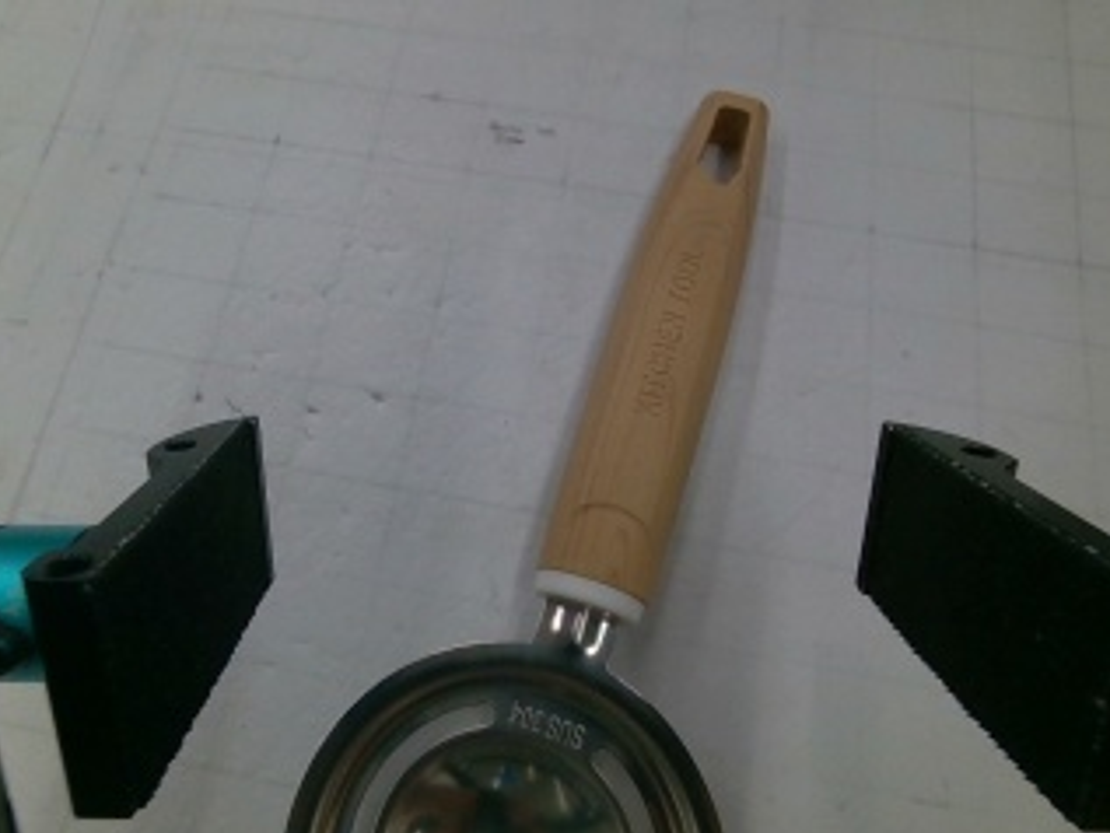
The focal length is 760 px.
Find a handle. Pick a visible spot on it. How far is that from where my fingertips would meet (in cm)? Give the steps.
Where the fingertips would meet: pixel (555, 470), depth ≈ 11.4 cm
Handle: pixel (635, 439), depth ≈ 14.1 cm
Forward = object depth - fingertip depth = 14.1 - 11.4 = 2.7 cm
Right of the fingertips ≈ 1.7 cm
Down from the fingertips ≈ -0.4 cm
Straight-line distance = sqrt(forward^2 + right^2 + down^2) = sqrt(2.7^2 + 1.7^2 + (-0.4)^2) = 3.2 cm
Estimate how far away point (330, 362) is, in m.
0.17
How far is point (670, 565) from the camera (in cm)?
15.2
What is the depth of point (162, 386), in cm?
16.5
